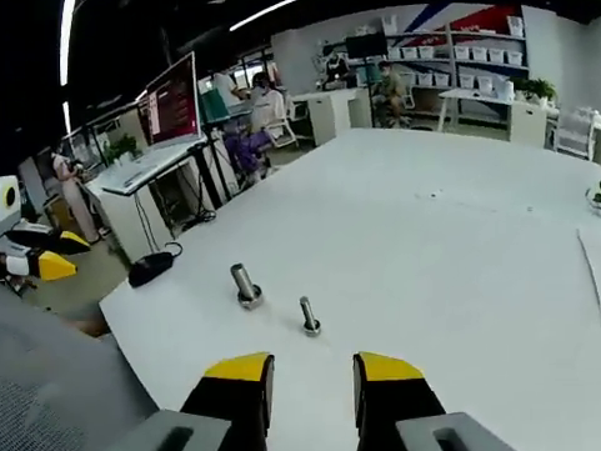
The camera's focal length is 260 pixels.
Operator: The spot at (412, 111) or the spot at (170, 267): which one is farther away from the camera? Reply in plain English.
Robot: The spot at (412, 111) is farther.
Operator: Which one is deeper in the image, the spot at (246, 155) or the spot at (310, 99)? Reply in plain English.
Robot: The spot at (310, 99) is further.
Operator: Depth of the spot at (411, 106) from the viewer? Measure in m. Round it. Reply in plain English.
Robot: Looks like 4.2 m.
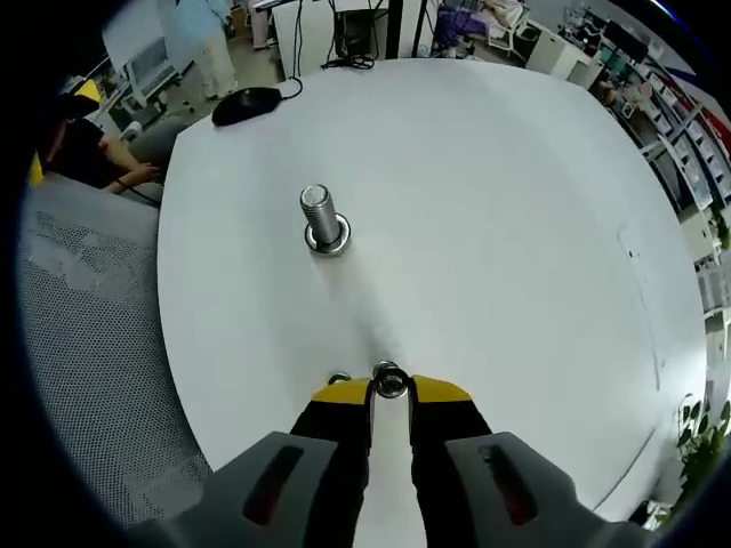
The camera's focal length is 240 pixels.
Operator: The spot at (210, 378) or the white counter at pixel (514, 228): which one is farther away from the camera? Reply in plain English.
Robot: The white counter at pixel (514, 228) is farther.
Operator: Which one is deeper in the image, the spot at (466, 240) or the spot at (321, 386)? Reply in plain English.
Robot: The spot at (466, 240) is further.
Operator: Depth of the spot at (318, 95) from the viewer? Measure in m. Round it. Reply in plain English.
Robot: Looks like 0.3 m.
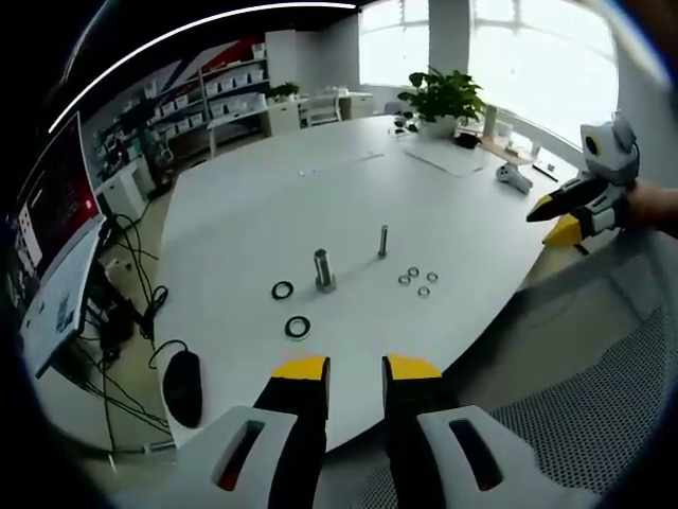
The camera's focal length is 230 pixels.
Operator: The tabletop at pixel (265, 202) or the thin threaded stud at pixel (382, 241): which one is farther away from the camera? Reply in plain English.
Robot: The tabletop is farther.
Operator: Which one is deeper in the image, the spot at (420, 181) or the fatter metal post at pixel (323, 269)? Reply in plain English.
Robot: The spot at (420, 181) is further.
Operator: Depth of the small washers at pixel (404, 280) from the viewer? Measure in m. Round it. Reply in plain English.
Robot: Looks like 0.3 m.
